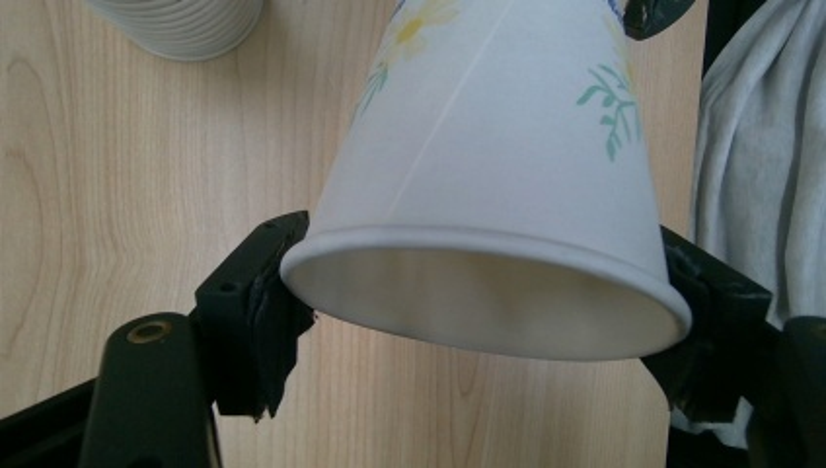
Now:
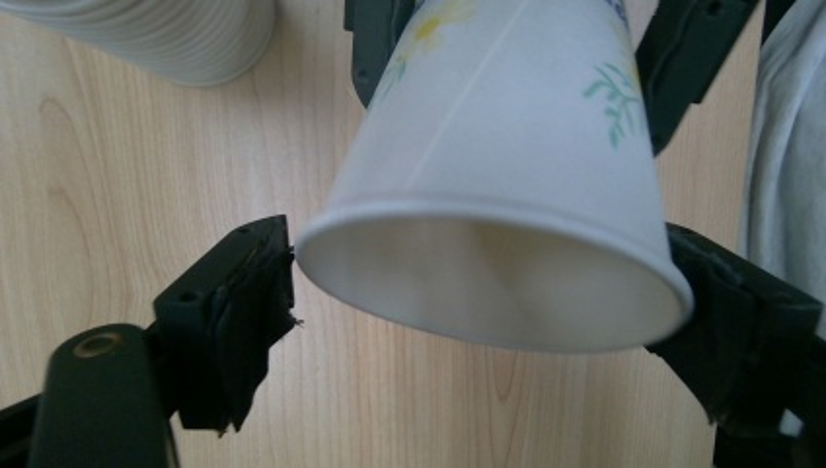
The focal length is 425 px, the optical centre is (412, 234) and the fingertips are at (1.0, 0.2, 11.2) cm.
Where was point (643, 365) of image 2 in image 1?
[601, 367]
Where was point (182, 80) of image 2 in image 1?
[163, 53]
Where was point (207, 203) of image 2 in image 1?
[177, 177]
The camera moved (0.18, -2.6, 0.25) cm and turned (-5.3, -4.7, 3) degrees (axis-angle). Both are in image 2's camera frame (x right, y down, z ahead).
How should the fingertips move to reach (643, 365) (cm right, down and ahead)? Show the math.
In image 1: (601, 367)
Lens distortion: small
With the camera's turn undone = (601, 367) rotated by (5.3, 4.7, -3) degrees = (645, 318)
Shift in y = 318 − 365 = -47 px
Pixels from centre = 318 − 234 = 84 px
Depth = (focal length × move down − pixels from centre × move ahead) / shift = (425 × (-2.6) − 84 × 0.25) / (-47) = (-1105 − 21) / (-47) = -1126 / (-47) = 24.0 cm
Right of the camera ≈ 13.2 cm
Down from the camera ≈ 7.5 cm
Offset = (right, down, depth) − fingertips = (13.2, 7.5, 24.0) − (1.0, 0.2, 11.2) = (12.2, 7.3, 12.8) cm
Between the fingers? no
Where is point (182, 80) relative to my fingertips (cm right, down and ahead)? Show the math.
In image 1: (163, 53)
Lens distortion: small
With the camera's turn undone = (163, 53) rotated by (5.3, 4.7, -3) degrees = (189, 27)
Shift in y = 27 − 80 = -53 px
Pixels from centre = 27 − 234 = -207 px
Depth = (focal length × move down − pixels from centre × move ahead) / shift = (425 × (-2.6) − (-207) × 0.25) / (-53) = (-1105 − (-51.75)) / (-53) = -1053.25 / (-53) = 19.9 cm
Right of the camera ≈ -11.0 cm
Down from the camera ≈ -7.2 cm
Offset = (right, down, depth) − fingertips = (-11.0, -7.2, 19.9) − (1.0, 0.2, 11.2) = (-12.0, -7.4, 8.7) cm
Between the fingers? no
